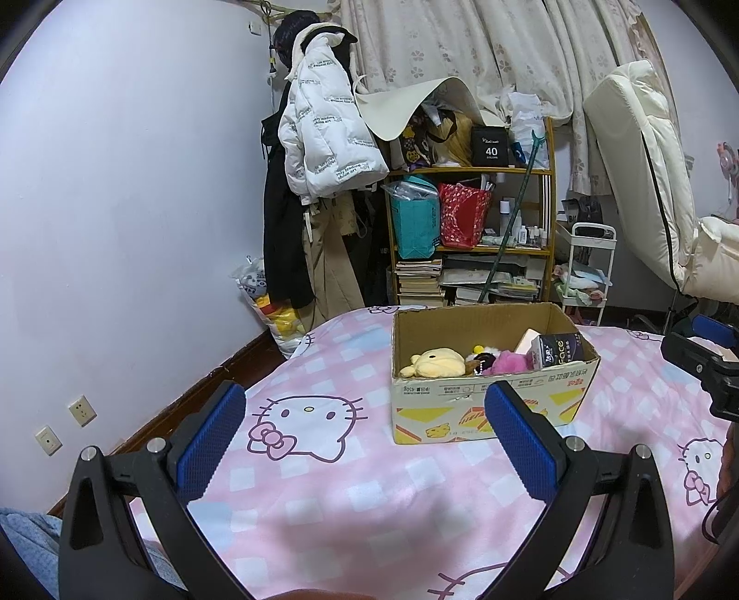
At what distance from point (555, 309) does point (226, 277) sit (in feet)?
3.84

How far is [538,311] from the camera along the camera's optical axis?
1.192 ft

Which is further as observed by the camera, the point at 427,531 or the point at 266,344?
the point at 266,344

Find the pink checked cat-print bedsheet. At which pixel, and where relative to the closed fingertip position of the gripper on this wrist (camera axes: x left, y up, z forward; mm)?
(324, 499), offset (45, -180, 121)

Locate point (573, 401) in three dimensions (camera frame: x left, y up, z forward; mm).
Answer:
(-253, -122, 262)

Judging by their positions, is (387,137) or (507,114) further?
(507,114)

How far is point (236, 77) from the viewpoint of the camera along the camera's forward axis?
3.084 feet

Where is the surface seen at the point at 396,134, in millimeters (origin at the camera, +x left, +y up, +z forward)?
(-99, 540, 809)

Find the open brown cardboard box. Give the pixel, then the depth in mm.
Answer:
(477, 405), 269 mm

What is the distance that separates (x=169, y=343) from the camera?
905 mm

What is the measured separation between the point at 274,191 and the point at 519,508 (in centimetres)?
115.9

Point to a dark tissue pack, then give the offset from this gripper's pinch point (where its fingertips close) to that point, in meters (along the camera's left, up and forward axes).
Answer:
(557,349), offset (-0.208, -0.018, 0.124)

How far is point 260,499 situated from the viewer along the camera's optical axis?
25.0 cm

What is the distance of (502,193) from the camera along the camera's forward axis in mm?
1168

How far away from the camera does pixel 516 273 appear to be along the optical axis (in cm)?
112.2

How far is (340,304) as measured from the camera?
126.0 centimetres

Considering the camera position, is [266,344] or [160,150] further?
[266,344]

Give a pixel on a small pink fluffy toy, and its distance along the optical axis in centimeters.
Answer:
[508,363], 30.2 centimeters

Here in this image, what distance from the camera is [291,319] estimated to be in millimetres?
1197

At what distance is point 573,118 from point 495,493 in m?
1.37

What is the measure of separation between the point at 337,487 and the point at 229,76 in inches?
60.39

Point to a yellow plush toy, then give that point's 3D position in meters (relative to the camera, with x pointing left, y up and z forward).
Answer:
[434,363], at (-0.068, -0.061, 0.269)
